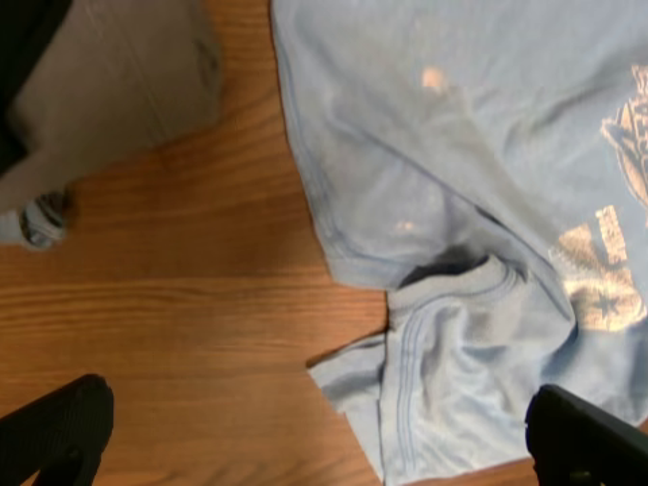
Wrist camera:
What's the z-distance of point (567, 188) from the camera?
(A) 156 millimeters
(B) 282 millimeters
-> (B)
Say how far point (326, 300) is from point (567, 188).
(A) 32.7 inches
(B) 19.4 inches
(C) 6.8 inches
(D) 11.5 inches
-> (C)
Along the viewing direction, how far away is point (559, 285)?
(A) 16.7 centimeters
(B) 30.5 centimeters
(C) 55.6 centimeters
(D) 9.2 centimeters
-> (B)
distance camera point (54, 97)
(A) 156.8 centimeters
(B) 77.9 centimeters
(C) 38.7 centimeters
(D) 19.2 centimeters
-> (D)
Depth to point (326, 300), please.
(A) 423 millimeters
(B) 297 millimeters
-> (B)
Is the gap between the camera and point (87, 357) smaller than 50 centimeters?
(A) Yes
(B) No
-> (A)
